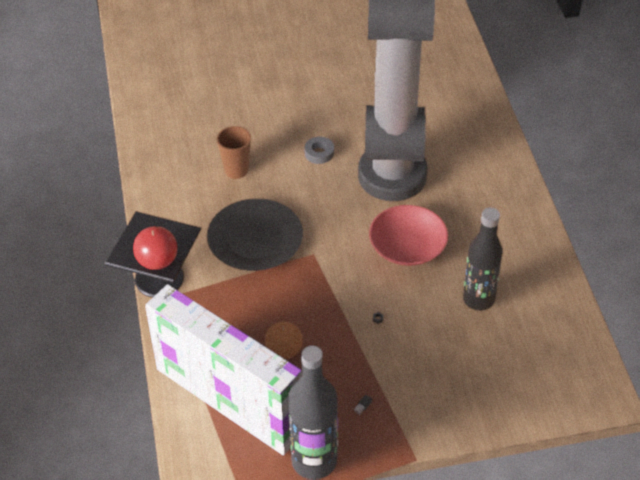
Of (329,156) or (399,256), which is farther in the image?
(329,156)

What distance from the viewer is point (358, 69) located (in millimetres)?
2720

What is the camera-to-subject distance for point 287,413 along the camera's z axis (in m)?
2.014

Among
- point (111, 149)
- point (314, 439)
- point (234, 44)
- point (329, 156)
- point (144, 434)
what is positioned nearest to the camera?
point (314, 439)

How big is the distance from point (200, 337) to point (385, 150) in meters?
0.580

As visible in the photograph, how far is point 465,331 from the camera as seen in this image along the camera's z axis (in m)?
2.255

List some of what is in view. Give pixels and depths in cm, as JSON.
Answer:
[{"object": "bottle", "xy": [313, 419], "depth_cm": 192.1}, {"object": "box", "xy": [223, 366], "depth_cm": 202.1}]

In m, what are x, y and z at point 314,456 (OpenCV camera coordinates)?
(-0.009, 0.347, 2.003)

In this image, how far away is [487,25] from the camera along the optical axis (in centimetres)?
425.0

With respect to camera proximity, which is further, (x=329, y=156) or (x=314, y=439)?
(x=329, y=156)

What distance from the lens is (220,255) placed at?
7.737 feet

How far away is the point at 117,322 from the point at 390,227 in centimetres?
126.5

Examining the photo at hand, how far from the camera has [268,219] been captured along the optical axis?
2.430 meters

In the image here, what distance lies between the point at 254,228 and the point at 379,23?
19.43 inches

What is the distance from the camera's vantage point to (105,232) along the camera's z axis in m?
3.652

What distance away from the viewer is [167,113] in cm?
263.4

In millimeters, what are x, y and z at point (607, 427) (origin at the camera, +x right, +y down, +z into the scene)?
(488, 318, 2120)

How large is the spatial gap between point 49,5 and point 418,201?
7.590 feet
